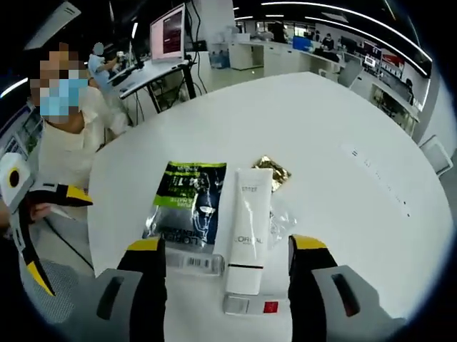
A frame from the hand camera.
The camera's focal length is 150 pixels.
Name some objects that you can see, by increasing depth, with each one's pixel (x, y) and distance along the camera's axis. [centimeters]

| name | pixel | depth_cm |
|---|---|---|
| white cosmetic tube | [251, 228] | 17.7 |
| clear plastic wrapper | [282, 220] | 20.2 |
| clear plastic wrapper | [184, 211] | 22.1 |
| gold foil packet | [280, 175] | 24.9 |

